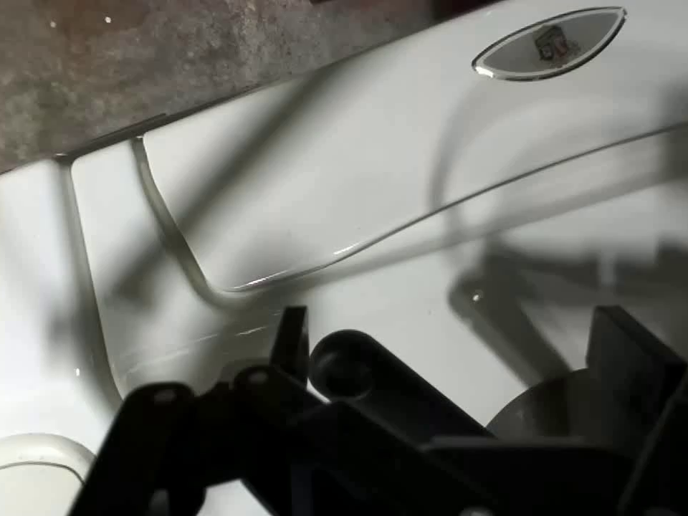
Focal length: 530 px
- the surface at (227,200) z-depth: 346 mm
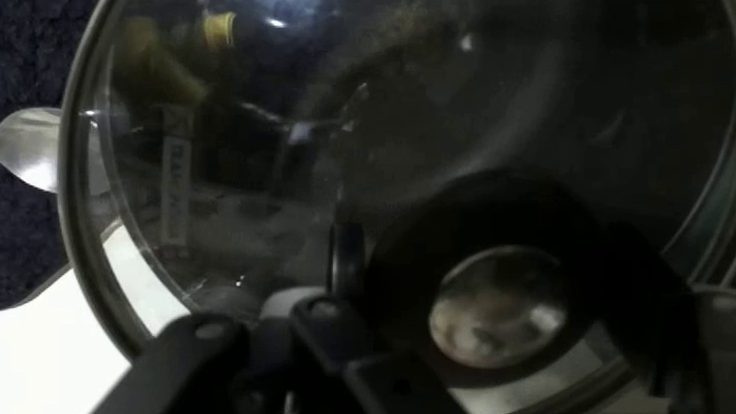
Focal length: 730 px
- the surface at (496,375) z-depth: 174 mm
